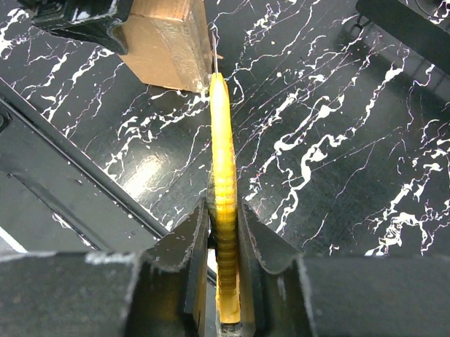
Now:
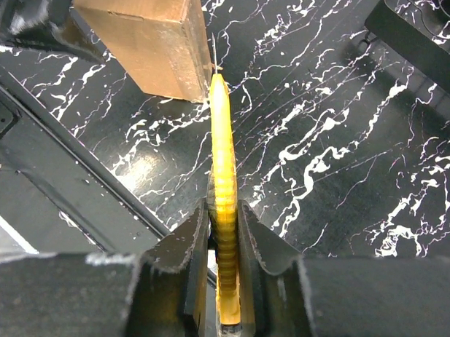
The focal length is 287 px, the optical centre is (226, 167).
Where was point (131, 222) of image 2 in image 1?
[126, 221]
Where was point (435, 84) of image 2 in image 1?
[433, 65]
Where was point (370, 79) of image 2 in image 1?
[364, 64]
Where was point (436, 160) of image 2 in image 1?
[438, 143]
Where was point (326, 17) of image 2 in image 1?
[316, 4]
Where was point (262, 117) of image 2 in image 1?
[255, 108]
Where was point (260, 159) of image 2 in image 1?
[255, 151]
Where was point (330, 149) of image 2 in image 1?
[327, 137]
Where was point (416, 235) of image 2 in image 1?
[420, 222]
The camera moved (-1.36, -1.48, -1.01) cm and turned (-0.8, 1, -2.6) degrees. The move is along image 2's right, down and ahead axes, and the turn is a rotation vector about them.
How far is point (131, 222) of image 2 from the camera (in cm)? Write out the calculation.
Match in image 1: (126, 221)
Lens distortion: small
With the camera's turn undone = (126, 221) rotated by (0.8, -1, 2.6) degrees = (118, 212)
Disparity in x = 118 - 131 = -13 px
Pixels from centre = 118 - 226 = -108 px
Depth = (focal length * move right - pixels from centre * move ahead) / disparity = (287 * (-1.36) - (-108) * (-1.01)) / (-13) = (-390.32 - 109.08) / (-13) = -499.4 / (-13) = 38.4 cm
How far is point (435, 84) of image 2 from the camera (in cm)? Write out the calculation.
Match in image 1: (433, 65)
Lens distortion: small
With the camera's turn undone = (433, 65) rotated by (0.8, -1, 2.6) degrees = (431, 71)
Disparity in y = 71 - 84 = -13 px
Pixels from centre = 71 - 167 = -96 px
Depth = (focal length * move down - pixels from centre * move ahead) / disparity = (287 * (-1.48) - (-96) * (-1.01)) / (-13) = (-424.76 - 96.96) / (-13) = -521.72 / (-13) = 40.1 cm
